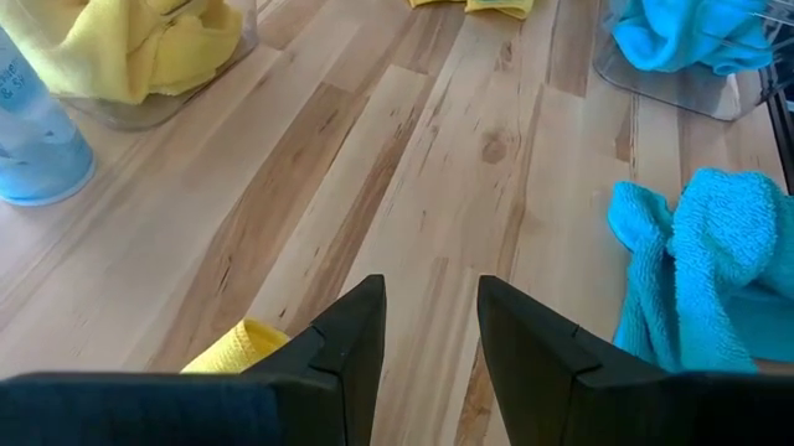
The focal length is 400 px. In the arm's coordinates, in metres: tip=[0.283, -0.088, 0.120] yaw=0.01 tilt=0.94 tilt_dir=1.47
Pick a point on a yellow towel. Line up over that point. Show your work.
Yellow towel: pixel (114, 50)
Where the gripper would land: (383, 393)
Gap right in the picture ≈ -0.185 m
Gap up in the picture ≈ 0.191 m
Picture right, in the arm's axes = (cos(yaw), sin(yaw)) = (cos(0.01), sin(0.01)) = (1.000, 0.010)
Picture up, in the arm's axes = (-sin(yaw), cos(yaw)) = (-0.010, 1.000)
Move = gap right × picture right + gap up × picture up = -0.185 × (1.000, 0.010) + 0.191 × (-0.010, 1.000) = (-0.187, 0.189) m
Goal = tip + move = (0.283, -0.088) + (-0.187, 0.189) = (0.096, 0.101) m
Distance to move = √((-0.187)² + 0.189²) = 0.266 m
Lined up to begin with (within 0.02 m)? 0.266 ≥ 0.02, so no
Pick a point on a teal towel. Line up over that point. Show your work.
Teal towel: pixel (707, 317)
Where the gripper would land: (383, 393)
Gap right in the picture ≈ 0.161 m
Gap up in the picture ≈ 0.029 m
Picture right, in the arm's axes = (cos(yaw), sin(yaw)) = (cos(0.01), sin(0.01)) = (1.000, 0.010)
Picture up, in the arm's axes = (-sin(yaw), cos(yaw)) = (-0.010, 1.000)
Move = gap right × picture right + gap up × picture up = 0.161 × (1.000, 0.010) + 0.029 × (-0.010, 1.000) = (0.161, 0.031) m
Goal = tip + move = (0.283, -0.088) + (0.161, 0.031) = (0.444, -0.057) m
Distance to move = √(0.161² + 0.031²) = 0.164 m
Lined up to begin with (within 0.02 m)? 0.164 ≥ 0.02, so no
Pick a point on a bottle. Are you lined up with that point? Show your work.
Bottle: pixel (45, 150)
Where the gripper would land: (383, 393)
Gap right in the picture ≈ -0.201 m
Gap up in the picture ≈ 0.115 m
Picture right, in the arm's axes = (cos(yaw), sin(yaw)) = (cos(0.01), sin(0.01)) = (1.000, 0.010)
Picture up, in the arm's axes = (-sin(yaw), cos(yaw)) = (-0.010, 1.000)
Move = gap right × picture right + gap up × picture up = -0.201 × (1.000, 0.010) + 0.115 × (-0.010, 1.000) = (-0.202, 0.113) m
Goal = tip + move = (0.283, -0.088) + (-0.202, 0.113) = (0.081, 0.025) m
Distance to move = √((-0.202)² + 0.113²) = 0.231 m
Lined up (within 0.02 m)? 0.231 ≥ 0.02, so no
